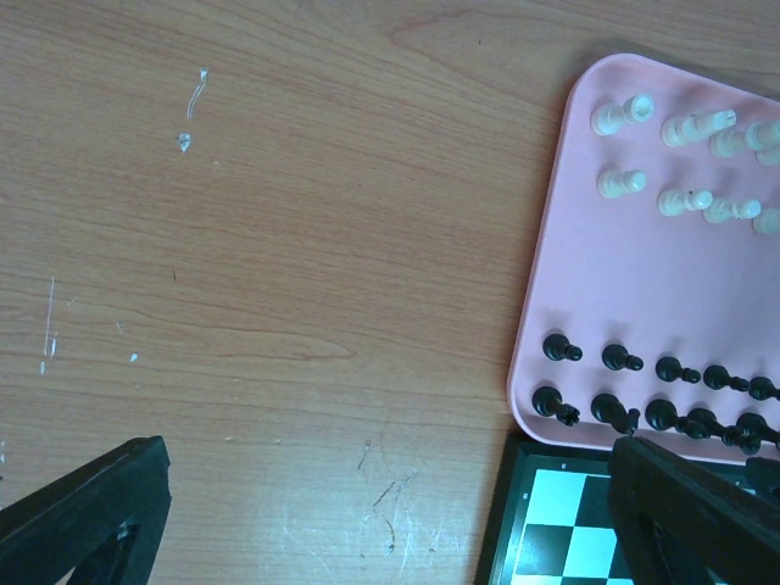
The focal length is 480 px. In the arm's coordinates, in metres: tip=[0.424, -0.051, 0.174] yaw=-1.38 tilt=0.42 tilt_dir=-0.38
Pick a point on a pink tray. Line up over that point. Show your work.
Pink tray: pixel (684, 287)
Going straight down, the gripper lands at: (318, 335)
Error right in the picture ≈ 0.223 m
Error up in the picture ≈ 0.022 m
Picture right, in the arm's axes = (cos(yaw), sin(yaw)) = (cos(-1.38), sin(-1.38)) = (0.190, -0.982)
Picture up, in the arm's axes = (-sin(yaw), cos(yaw)) = (0.982, 0.190)
Move = error right * picture right + error up * picture up = 0.223 * (0.190, -0.982) + 0.022 * (0.982, 0.190) = (0.064, -0.215) m
Goal = tip + move = (0.424, -0.051) + (0.064, -0.215) = (0.488, -0.266) m
Distance to move = sqrt(0.064^2 + (-0.215)^2) = 0.224 m
Lined up to begin with (within 0.02 m)? 0.224 >= 0.02, so no
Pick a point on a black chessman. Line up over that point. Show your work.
Black chessman: pixel (549, 402)
Going straight down, the gripper lands at: (318, 335)
Error right in the picture ≈ 0.130 m
Error up in the picture ≈ -0.043 m
Picture right, in the arm's axes = (cos(yaw), sin(yaw)) = (cos(-1.38), sin(-1.38)) = (0.190, -0.982)
Picture up, in the arm's axes = (-sin(yaw), cos(yaw)) = (0.982, 0.190)
Move = error right * picture right + error up * picture up = 0.130 * (0.190, -0.982) + (-0.043) * (0.982, 0.190) = (-0.018, -0.136) m
Goal = tip + move = (0.424, -0.051) + (-0.018, -0.136) = (0.406, -0.187) m
Distance to move = sqrt((-0.018)^2 + (-0.136)^2) = 0.137 m
Lined up to begin with (within 0.02 m)? 0.137 >= 0.02, so no
